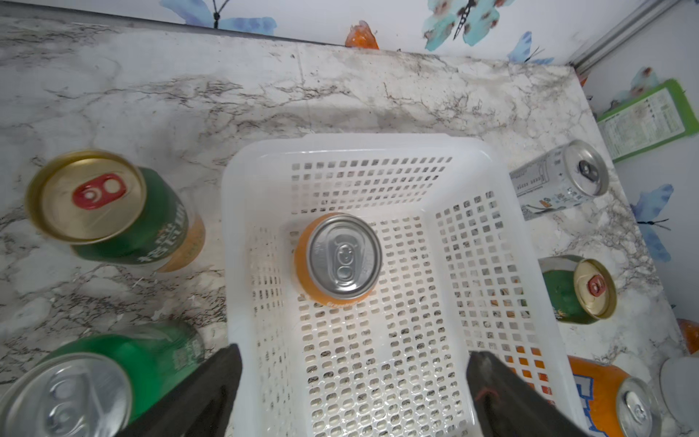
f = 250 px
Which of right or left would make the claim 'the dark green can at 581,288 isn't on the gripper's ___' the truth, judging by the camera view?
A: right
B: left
B
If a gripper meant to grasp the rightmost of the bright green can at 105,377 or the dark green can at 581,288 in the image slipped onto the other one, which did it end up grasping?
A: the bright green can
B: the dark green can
A
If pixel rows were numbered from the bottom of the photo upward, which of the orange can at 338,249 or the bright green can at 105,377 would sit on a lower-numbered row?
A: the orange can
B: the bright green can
B
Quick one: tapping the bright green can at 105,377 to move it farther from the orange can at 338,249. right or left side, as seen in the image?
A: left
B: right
B
